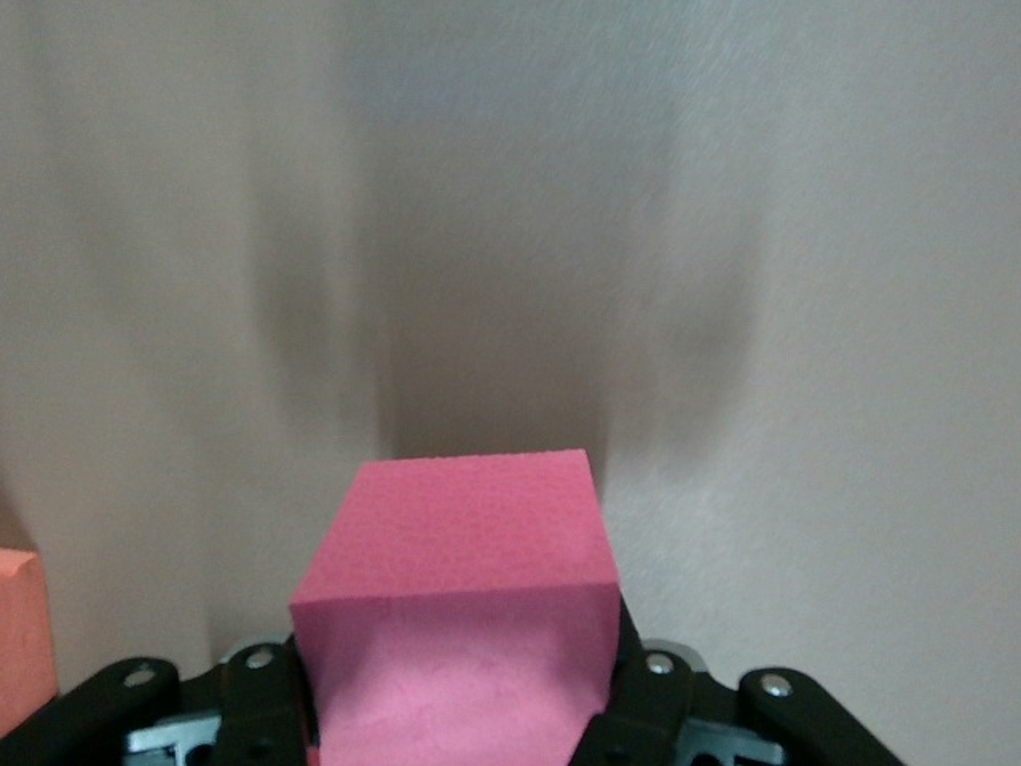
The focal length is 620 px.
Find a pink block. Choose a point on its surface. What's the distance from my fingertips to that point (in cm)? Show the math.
Where the fingertips would meet: pixel (476, 623), depth ~ 16.4 cm
Pink block: pixel (455, 605), depth ~ 11.0 cm
Forward = object depth - fingertip depth = 11.0 - 16.4 = -5.4 cm
Right of the fingertips ~ 0.0 cm
Down from the fingertips ~ -2.4 cm
Straight-line distance = sqrt(forward**2 + right**2 + down**2) = sqrt((-5.4)**2 + 0.0**2 + (-2.4)**2) = 5.9 cm
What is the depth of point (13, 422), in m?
0.21
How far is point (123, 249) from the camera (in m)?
0.19
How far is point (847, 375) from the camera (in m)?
0.17
